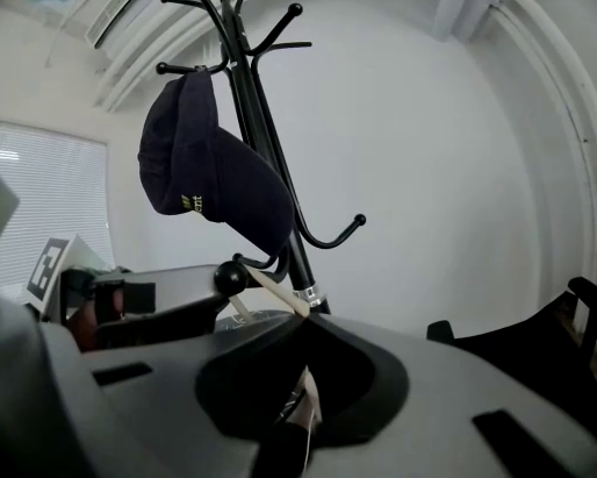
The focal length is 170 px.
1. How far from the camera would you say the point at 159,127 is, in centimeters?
15.1
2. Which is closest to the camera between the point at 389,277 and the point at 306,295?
point at 306,295
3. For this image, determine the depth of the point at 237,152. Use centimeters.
14.8
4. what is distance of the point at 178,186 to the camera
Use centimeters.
14.4
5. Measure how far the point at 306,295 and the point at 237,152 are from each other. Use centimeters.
18.5
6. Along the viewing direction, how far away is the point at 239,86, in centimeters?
20.0
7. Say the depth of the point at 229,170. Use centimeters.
15.1
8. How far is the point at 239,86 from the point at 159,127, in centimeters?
13.2
